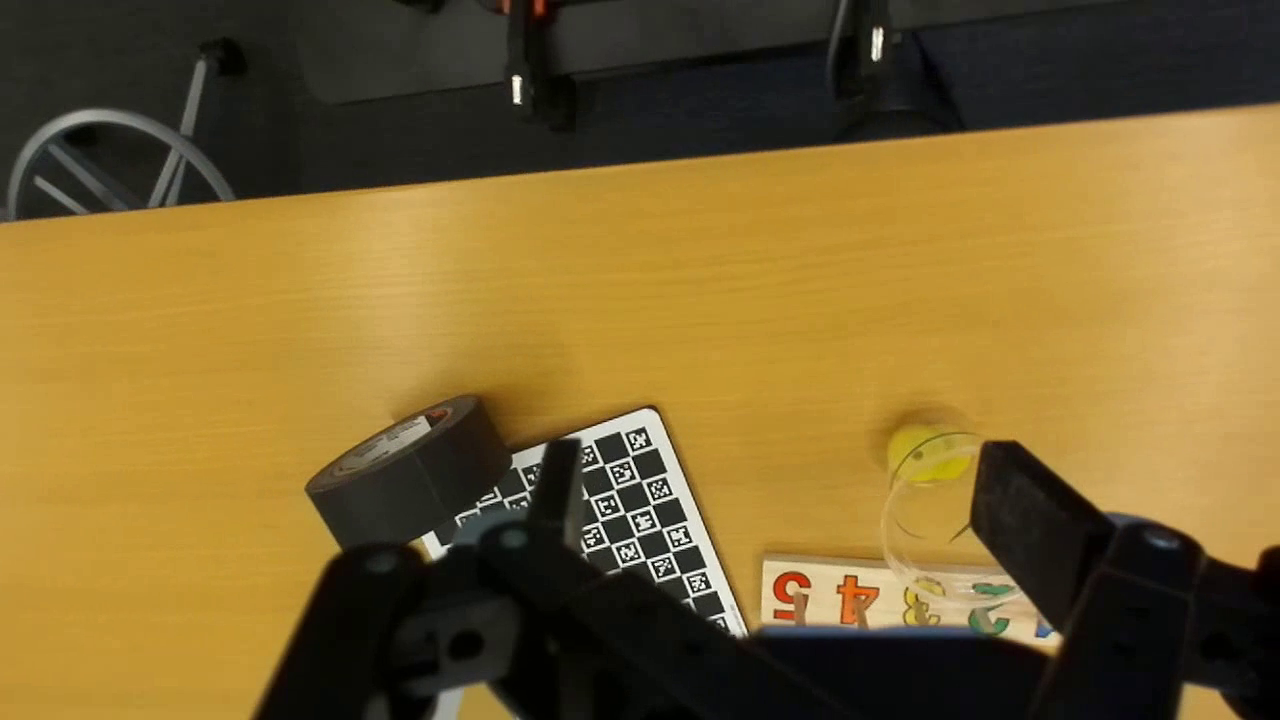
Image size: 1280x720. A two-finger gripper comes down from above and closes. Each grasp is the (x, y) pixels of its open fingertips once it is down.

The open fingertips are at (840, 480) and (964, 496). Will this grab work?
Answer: No

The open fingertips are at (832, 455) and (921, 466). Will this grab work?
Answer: No

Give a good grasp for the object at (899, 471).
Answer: [[873, 454], [968, 467]]

